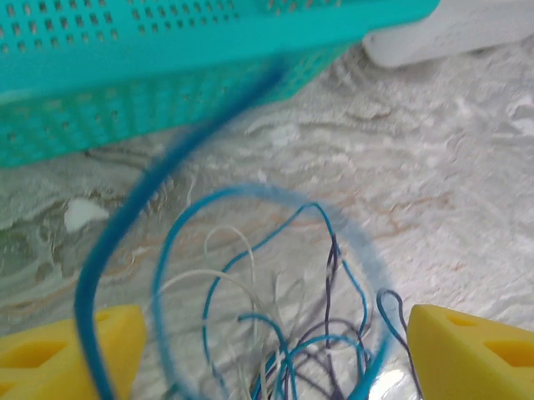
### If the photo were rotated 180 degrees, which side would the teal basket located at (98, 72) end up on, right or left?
right

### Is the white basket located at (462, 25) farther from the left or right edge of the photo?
left

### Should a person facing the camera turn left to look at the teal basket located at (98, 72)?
no

